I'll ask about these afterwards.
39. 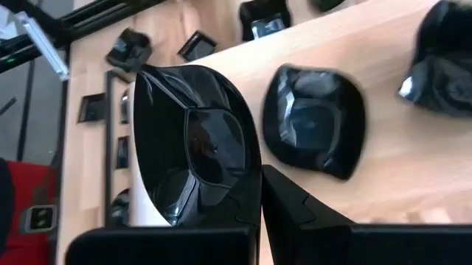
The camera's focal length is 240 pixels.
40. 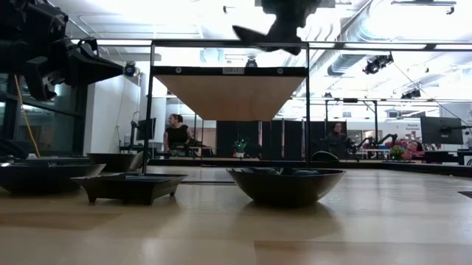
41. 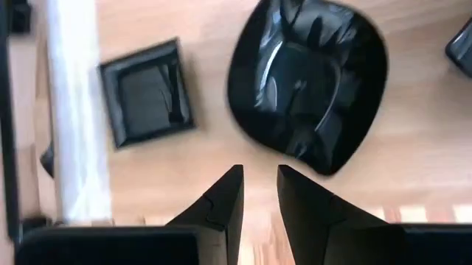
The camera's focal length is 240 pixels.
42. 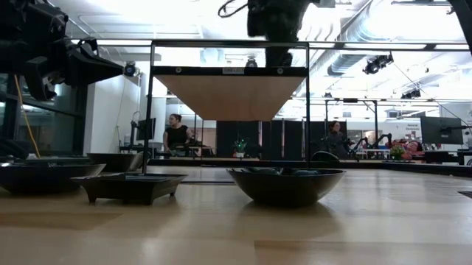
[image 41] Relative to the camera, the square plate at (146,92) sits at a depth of 16.7 cm.
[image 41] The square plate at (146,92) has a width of 5.6 cm.
